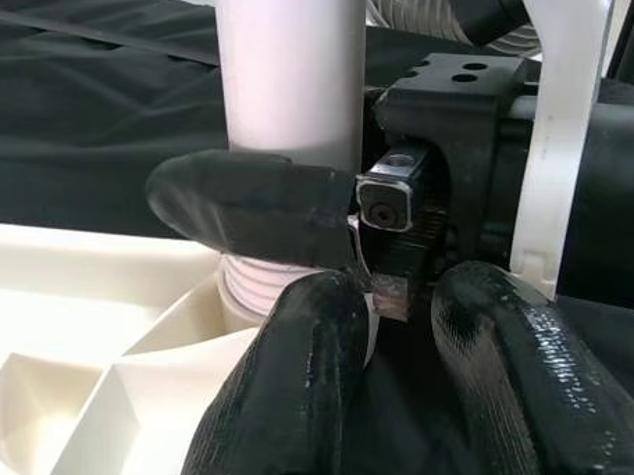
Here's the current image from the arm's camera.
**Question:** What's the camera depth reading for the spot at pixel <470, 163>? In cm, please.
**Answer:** 11.2 centimeters

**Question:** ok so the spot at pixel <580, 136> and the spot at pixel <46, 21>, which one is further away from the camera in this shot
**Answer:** the spot at pixel <46, 21>

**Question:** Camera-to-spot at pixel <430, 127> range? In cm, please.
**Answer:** 11.5 centimeters

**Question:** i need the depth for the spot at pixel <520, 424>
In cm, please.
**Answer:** 5.9 centimeters

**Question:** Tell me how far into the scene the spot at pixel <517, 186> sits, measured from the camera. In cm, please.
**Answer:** 10.9 centimeters

